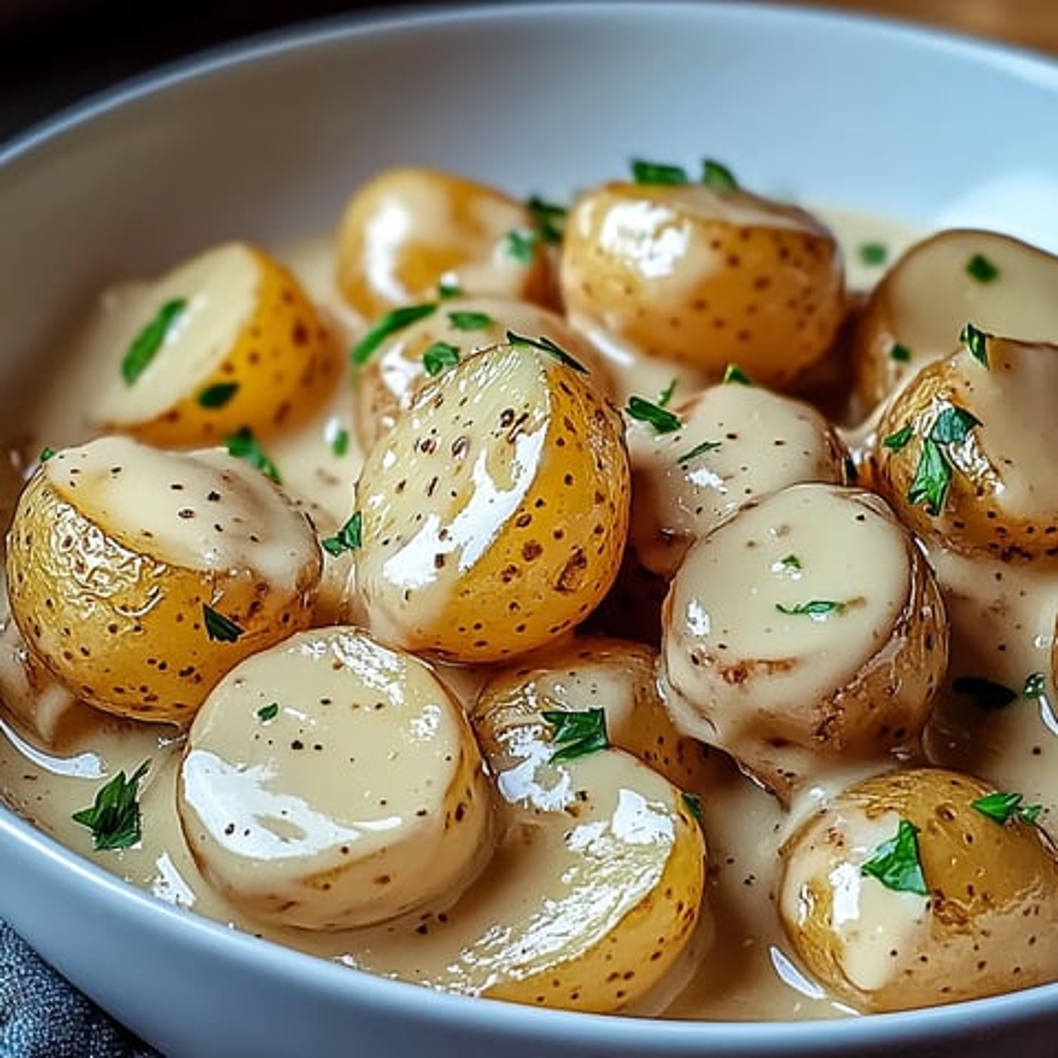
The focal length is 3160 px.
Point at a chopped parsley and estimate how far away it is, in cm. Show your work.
Pixel: (115, 812)
Edge pixels: (98, 849), (144, 761)
Size in the image = √((144 - 98)² + (849 - 761)²) = 99 px
Physical size ≈ 1.2 cm
Depth = focal length × physical size / size in the image = 3160 × 1.2 / 99 = 38.3 cm
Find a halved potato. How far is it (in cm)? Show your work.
Pixel: (492, 508)
Edge pixels: (426, 651), (565, 355)
Size in the image = √((565 - 426)² + (651 - 355)²) = 327 px
Physical size ≈ 3.9 cm
Depth = focal length × physical size / size in the image = 3160 × 3.9 / 327 = 37.7 cm
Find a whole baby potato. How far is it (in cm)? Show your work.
Pixel: (704, 276)
Edge pixels: (563, 245), (843, 311)
Size in the image = √((843 - 563)² + (311 - 245)²) = 288 px
Physical size ≈ 4.0 cm
Depth = focal length × physical size / size in the image = 3160 × 4.0 / 288 = 43.9 cm
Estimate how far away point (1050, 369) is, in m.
0.412
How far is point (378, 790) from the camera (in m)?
0.362
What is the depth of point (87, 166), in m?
0.502
